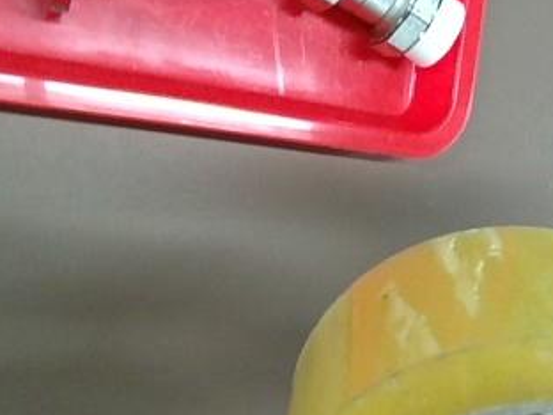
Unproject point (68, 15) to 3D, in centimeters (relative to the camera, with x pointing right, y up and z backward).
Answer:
(-9.8, 9.1, -34.6)

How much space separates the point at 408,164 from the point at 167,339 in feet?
0.584

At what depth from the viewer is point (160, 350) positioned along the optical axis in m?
0.378

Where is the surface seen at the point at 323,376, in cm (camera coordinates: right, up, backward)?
(1.0, -3.5, -14.0)

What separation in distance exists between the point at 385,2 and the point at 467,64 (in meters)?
0.072

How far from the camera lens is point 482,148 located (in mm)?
444

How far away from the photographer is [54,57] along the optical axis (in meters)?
0.345

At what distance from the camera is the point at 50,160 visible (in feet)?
1.147

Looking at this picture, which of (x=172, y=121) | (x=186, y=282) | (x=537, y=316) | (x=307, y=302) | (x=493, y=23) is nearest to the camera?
(x=537, y=316)

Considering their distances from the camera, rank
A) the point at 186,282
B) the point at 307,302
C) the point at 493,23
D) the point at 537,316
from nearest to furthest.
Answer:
the point at 537,316 < the point at 186,282 < the point at 307,302 < the point at 493,23

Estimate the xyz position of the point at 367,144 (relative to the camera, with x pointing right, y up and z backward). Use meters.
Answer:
(0.052, 0.035, -0.387)

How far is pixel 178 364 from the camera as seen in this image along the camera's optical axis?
1.257 feet

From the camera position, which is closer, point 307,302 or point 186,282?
point 186,282

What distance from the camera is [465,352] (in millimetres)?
117

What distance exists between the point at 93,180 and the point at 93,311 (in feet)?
0.221

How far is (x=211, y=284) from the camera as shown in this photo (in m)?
0.385

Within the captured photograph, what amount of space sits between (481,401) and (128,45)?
28.7 centimetres

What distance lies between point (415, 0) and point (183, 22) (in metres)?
0.121

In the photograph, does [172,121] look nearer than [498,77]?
Yes

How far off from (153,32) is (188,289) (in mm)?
135

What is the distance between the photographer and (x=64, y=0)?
31.4 cm

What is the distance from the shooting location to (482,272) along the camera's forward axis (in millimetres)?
139
